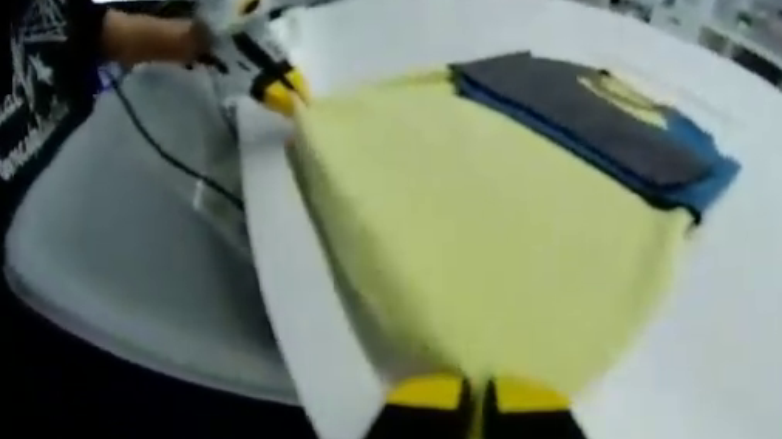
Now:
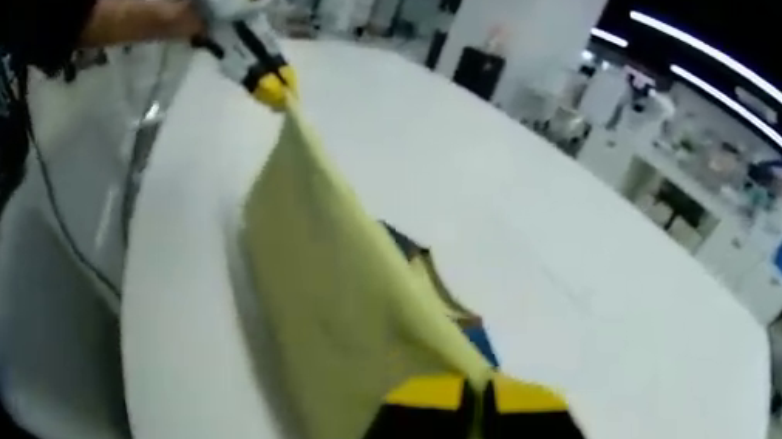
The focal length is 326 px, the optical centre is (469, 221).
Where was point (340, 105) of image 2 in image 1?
[418, 17]
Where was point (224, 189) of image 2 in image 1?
[340, 83]
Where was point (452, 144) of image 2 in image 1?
[541, 21]
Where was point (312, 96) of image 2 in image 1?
[386, 19]
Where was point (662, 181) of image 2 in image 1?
[735, 48]
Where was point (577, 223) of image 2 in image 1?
[684, 64]
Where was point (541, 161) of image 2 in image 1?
[626, 27]
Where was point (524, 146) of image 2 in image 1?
[604, 19]
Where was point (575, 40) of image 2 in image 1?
out of view
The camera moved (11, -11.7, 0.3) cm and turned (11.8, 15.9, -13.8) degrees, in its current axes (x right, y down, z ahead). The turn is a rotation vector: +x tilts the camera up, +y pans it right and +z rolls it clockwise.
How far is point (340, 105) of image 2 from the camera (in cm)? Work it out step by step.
In image 1: (418, 17)
Lens distortion: too large to triangulate
Depth by eye ~ 75.9 cm
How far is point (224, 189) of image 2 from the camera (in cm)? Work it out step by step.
In image 1: (340, 83)
Lens distortion: too large to triangulate
Depth by eye ~ 37.4 cm
